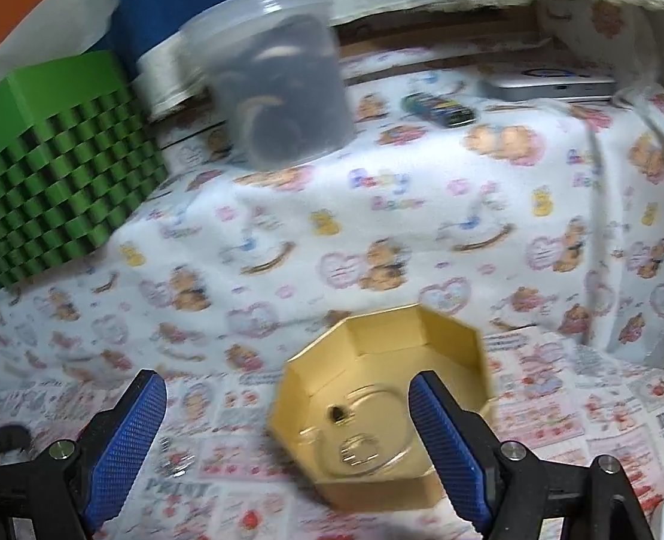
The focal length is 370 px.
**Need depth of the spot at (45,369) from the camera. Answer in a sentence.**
It's roughly 31 centimeters from the lens.

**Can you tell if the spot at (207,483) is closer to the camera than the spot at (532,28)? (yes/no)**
yes

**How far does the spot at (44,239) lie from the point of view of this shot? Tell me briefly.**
About 19 centimeters.

